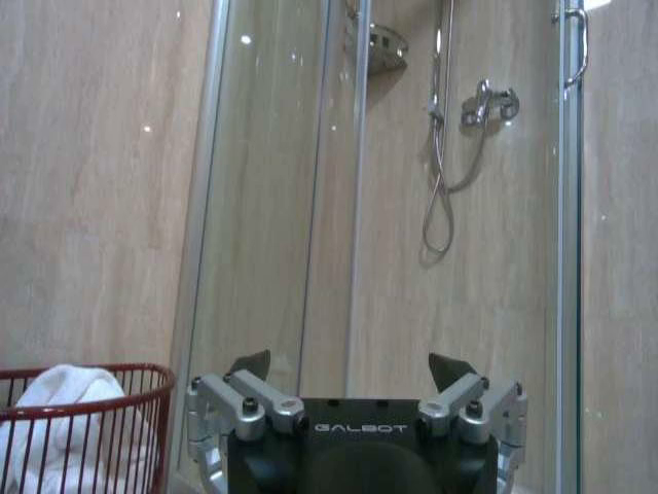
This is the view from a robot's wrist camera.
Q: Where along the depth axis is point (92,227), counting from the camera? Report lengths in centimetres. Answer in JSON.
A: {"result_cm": 71.4}
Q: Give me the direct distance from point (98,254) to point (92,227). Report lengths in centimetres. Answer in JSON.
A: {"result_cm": 4.5}
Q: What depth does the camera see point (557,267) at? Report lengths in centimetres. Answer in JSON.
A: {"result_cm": 80.2}
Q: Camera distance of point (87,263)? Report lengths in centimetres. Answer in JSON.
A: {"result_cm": 70.6}
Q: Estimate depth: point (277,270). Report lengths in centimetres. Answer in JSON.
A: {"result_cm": 80.6}
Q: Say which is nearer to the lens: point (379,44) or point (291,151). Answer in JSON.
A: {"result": "point (291,151)"}
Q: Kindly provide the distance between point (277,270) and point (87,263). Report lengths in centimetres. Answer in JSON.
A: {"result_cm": 40.0}
